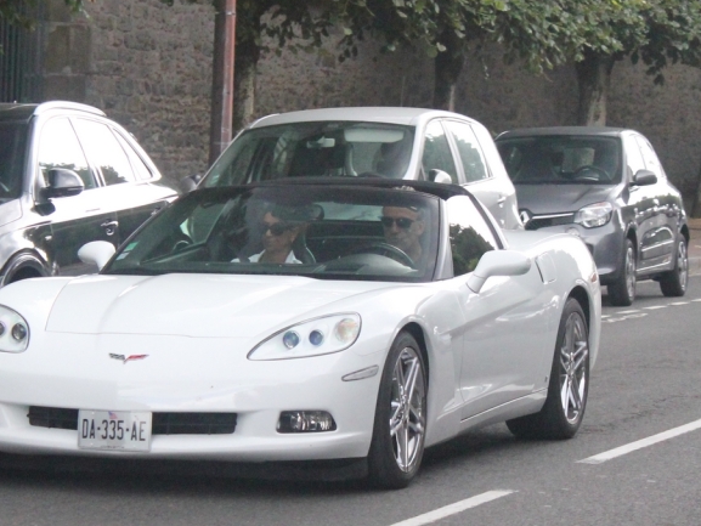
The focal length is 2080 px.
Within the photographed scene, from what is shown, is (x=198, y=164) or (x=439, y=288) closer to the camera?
(x=439, y=288)

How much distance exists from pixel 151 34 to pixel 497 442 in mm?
21458

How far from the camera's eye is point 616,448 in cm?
1078

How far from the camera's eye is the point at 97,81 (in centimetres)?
3034

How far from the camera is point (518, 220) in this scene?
16.7 metres

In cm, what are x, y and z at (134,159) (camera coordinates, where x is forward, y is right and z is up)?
(1441, -150, 72)

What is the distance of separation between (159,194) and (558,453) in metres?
4.59

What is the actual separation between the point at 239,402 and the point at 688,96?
157ft

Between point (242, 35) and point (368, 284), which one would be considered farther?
point (242, 35)

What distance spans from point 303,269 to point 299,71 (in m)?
26.6

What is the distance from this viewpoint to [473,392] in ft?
32.3

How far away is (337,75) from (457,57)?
8.74m

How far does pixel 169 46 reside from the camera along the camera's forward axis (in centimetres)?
3209

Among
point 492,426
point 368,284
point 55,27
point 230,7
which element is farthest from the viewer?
point 55,27

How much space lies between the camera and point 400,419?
9016mm

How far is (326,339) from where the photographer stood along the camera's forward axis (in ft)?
28.6

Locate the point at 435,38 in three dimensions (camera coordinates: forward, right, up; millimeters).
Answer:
(26307, 1062, 2821)

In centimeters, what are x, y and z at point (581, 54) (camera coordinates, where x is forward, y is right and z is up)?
(3121, 341, 309)

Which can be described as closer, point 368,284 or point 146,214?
point 368,284

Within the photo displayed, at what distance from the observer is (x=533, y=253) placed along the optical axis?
10940 millimetres

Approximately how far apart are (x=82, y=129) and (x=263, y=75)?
69.2 feet

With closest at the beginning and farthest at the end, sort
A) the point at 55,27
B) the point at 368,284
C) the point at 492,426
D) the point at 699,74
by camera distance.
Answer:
the point at 368,284
the point at 492,426
the point at 55,27
the point at 699,74

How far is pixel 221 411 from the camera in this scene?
8486 mm
